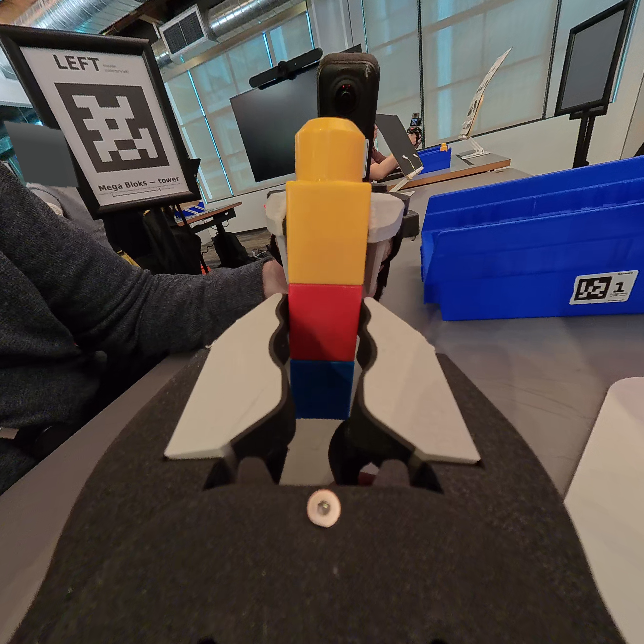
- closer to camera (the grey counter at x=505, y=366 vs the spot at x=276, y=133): The grey counter at x=505, y=366.
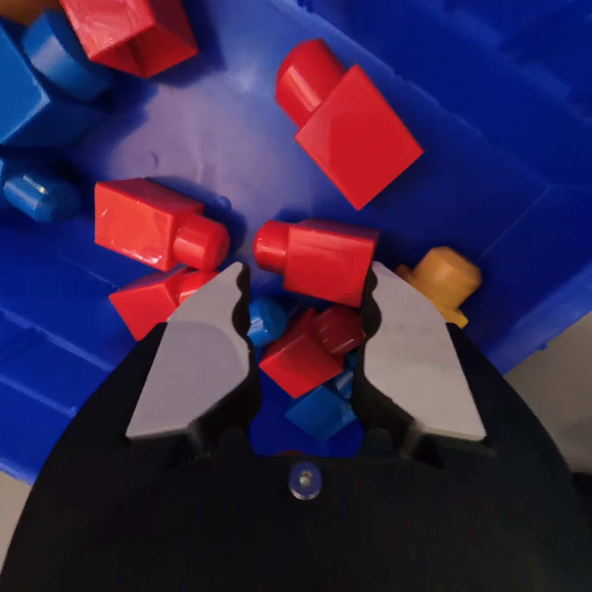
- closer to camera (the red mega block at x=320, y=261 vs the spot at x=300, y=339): The red mega block at x=320, y=261.
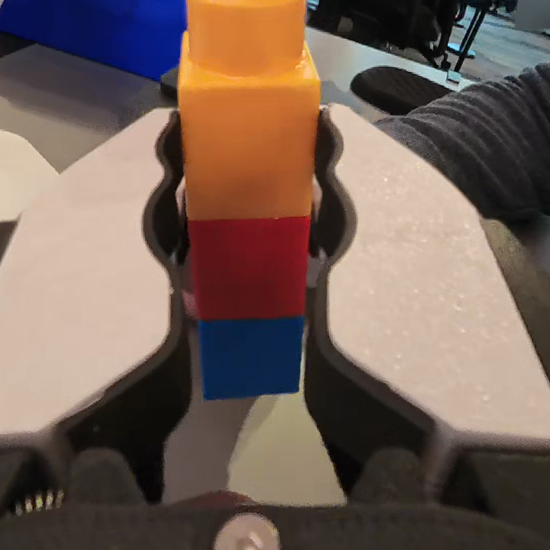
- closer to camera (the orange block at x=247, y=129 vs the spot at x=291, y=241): The orange block at x=247, y=129.
